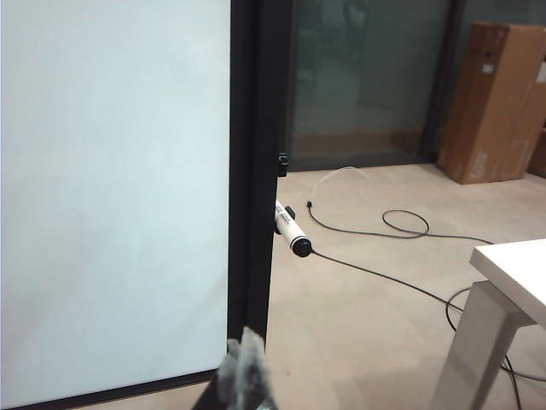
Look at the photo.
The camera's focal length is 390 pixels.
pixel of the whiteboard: (112, 187)
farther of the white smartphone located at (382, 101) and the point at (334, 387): Not in view.
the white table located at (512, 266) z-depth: 46.4 centimetres.
